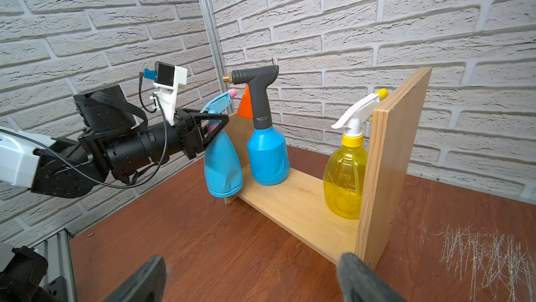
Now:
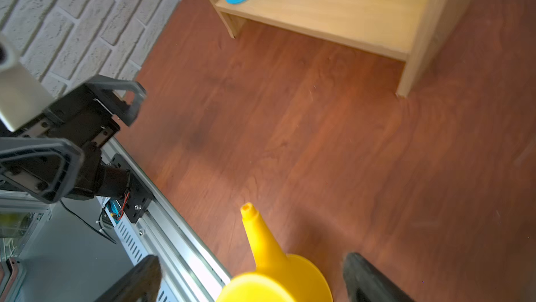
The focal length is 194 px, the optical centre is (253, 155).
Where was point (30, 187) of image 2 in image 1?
moved
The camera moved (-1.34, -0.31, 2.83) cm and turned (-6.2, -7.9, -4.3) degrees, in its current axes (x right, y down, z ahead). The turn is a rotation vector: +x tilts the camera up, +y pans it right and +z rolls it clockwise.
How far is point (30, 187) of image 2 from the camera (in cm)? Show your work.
Match in image 1: it moved, so can't triangulate
Depth ~ 21.4 cm
